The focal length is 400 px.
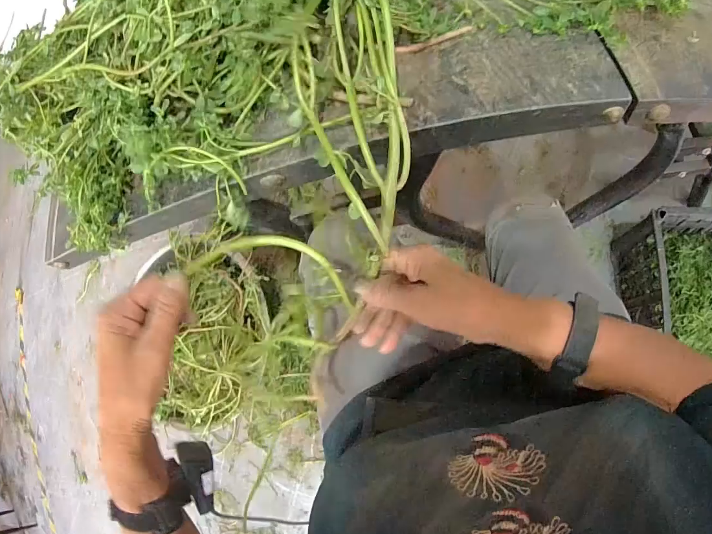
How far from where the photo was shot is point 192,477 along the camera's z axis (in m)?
0.281

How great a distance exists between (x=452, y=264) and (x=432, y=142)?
0.106 meters

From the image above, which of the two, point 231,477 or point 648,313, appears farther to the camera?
point 231,477

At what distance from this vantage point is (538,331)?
0.270 m

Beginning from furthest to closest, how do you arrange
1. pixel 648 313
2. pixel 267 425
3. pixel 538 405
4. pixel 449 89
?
1. pixel 267 425
2. pixel 648 313
3. pixel 449 89
4. pixel 538 405

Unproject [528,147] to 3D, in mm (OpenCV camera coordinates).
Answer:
(496, -354, 1045)

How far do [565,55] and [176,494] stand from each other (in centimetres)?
49.8

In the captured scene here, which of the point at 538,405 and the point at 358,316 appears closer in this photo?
the point at 538,405

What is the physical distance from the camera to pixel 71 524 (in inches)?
49.66

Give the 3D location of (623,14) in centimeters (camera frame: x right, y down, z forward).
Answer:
(27.8, -27.1, 28.4)

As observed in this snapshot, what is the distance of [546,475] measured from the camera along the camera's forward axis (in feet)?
0.678

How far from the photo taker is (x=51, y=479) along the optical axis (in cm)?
132.1

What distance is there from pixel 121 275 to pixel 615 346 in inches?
61.91

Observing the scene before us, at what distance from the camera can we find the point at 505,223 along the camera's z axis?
1.721 ft

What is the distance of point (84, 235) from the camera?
36.6 centimetres

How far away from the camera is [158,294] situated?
24.9cm

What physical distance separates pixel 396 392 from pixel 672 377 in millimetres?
260

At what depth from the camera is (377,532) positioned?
0.686 feet

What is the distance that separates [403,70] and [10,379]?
239.2 centimetres

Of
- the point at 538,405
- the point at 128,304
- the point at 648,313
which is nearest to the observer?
the point at 128,304

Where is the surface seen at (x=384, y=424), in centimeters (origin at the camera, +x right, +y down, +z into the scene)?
(2.7, 14.2, 34.2)

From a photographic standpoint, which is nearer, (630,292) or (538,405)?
(538,405)

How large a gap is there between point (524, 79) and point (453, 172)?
0.852m
